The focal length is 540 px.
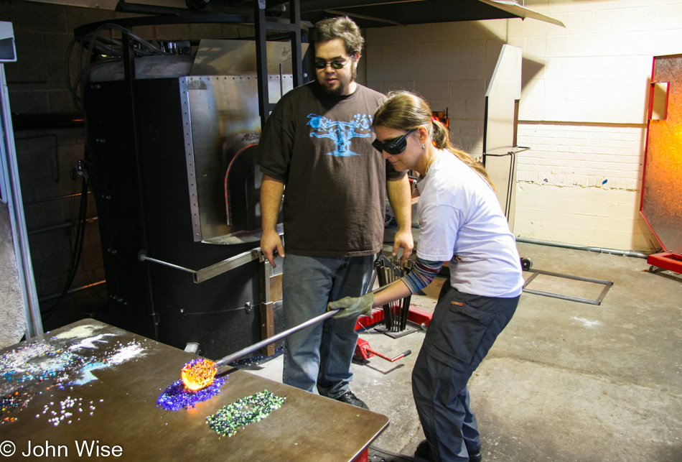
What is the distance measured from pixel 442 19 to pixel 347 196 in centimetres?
408

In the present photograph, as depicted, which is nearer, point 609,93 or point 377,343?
point 377,343

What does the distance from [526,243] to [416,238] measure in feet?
3.90

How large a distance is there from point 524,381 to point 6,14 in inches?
152

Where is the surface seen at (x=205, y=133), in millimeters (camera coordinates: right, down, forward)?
(-703, -507, 2822)

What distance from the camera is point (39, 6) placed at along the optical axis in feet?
11.7

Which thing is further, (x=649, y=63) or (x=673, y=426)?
(x=649, y=63)

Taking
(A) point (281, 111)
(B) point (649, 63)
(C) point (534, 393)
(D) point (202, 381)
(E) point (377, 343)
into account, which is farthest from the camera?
(B) point (649, 63)

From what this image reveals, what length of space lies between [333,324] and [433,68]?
447 cm

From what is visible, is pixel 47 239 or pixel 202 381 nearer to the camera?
pixel 202 381

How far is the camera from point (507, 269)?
1853 mm

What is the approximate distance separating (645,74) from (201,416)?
204 inches

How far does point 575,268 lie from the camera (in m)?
5.02

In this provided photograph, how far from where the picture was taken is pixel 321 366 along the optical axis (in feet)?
8.30

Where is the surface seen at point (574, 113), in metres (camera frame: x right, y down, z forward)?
(2.34, -1.17, 5.43)

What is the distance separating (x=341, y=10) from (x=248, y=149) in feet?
8.04

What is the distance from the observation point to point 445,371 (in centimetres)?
189

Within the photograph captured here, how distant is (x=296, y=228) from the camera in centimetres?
231

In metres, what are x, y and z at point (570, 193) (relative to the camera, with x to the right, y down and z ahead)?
(2.37, -0.39, 5.61)

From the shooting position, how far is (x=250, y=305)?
3.15 m

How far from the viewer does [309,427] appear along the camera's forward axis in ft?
4.66

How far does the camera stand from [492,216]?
1825mm

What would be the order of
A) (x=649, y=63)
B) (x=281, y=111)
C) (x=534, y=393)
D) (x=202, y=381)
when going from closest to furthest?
(x=202, y=381)
(x=281, y=111)
(x=534, y=393)
(x=649, y=63)
